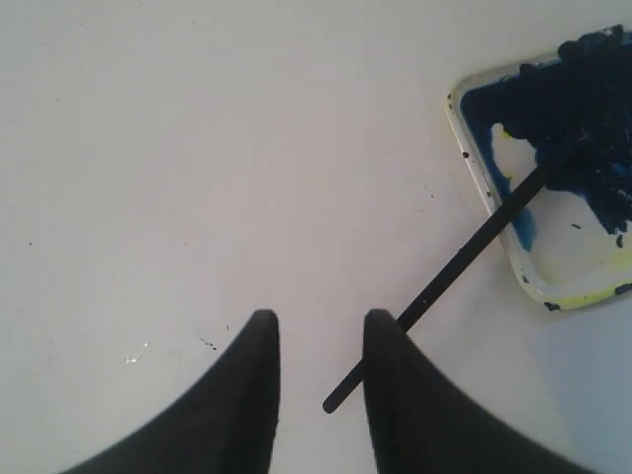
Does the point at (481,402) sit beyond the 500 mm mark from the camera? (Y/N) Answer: N
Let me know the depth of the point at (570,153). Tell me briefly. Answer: 375 mm or so.
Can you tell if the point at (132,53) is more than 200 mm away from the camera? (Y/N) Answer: Y
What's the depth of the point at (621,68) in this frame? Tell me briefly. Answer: Maybe 398 mm.
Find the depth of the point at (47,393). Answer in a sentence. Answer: It's roughly 323 mm from the lens.
